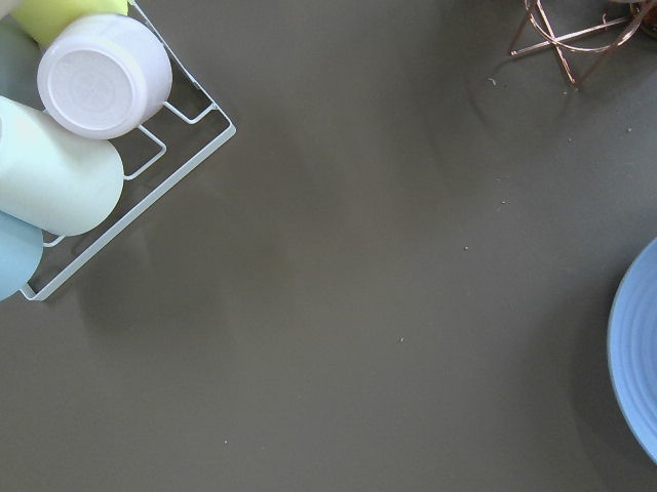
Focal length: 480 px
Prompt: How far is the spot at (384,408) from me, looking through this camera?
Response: Approximately 377 mm.

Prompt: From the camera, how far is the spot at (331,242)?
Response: Approximately 398 mm.

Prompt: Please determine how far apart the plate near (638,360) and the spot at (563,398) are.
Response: Approximately 61 mm.

